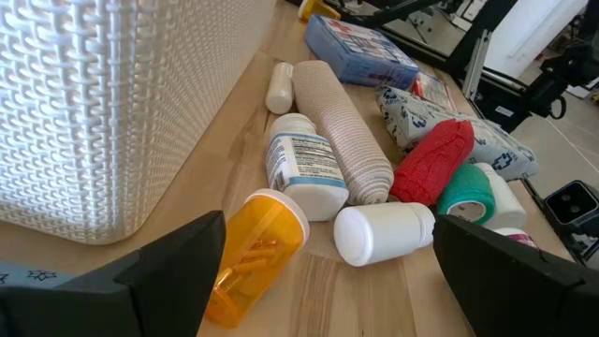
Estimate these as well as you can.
How far must the arm move sideways so the gripper is aligned with the teal roll? Report lengths in centimetres. Answer in JSON. Positive means right.
Answer: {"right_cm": 13.8}
The small white pill bottle @ 302,167, left or right of the fingertips, and how much? Report lengths in centimetres. Answer in JSON. Positive means right.
Answer: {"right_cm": -1.0}
How much does the wrist need to advance for the fingertips to be even with the small white pill bottle @ 302,167? Report lengths in centimetres. Answer in JSON.
Answer: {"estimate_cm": 10.6}
Is the teal roll beyond where the jaws end up after a 30 centimetres advance along their pointing direction? Answer in JSON.
Answer: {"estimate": false}
